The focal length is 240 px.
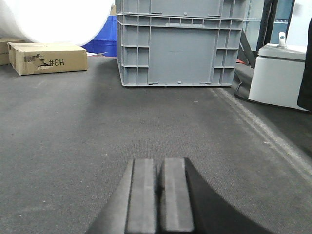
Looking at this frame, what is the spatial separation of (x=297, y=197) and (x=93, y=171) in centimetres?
29.9

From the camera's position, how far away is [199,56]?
2.621 ft

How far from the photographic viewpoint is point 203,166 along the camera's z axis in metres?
0.401

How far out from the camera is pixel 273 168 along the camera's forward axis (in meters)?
0.405

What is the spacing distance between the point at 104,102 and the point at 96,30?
0.801 m

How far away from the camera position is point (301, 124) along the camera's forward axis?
57.8 centimetres

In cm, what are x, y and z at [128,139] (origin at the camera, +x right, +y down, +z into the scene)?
(-5.6, 6.1, 47.7)

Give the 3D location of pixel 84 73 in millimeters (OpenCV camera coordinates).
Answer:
(-282, -137, 946)

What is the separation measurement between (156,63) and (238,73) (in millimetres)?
465

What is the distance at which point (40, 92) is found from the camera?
0.722 meters

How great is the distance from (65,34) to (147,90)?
65.1 centimetres

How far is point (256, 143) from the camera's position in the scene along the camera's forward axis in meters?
0.485

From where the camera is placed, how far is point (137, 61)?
2.526ft

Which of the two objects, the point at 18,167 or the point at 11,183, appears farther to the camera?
the point at 18,167

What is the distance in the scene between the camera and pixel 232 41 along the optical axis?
0.797 meters

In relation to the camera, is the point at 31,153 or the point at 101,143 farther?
the point at 101,143

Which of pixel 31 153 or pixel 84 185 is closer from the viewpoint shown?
pixel 84 185

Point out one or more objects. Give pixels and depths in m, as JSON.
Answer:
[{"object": "white box", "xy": [278, 73], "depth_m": 0.654}]
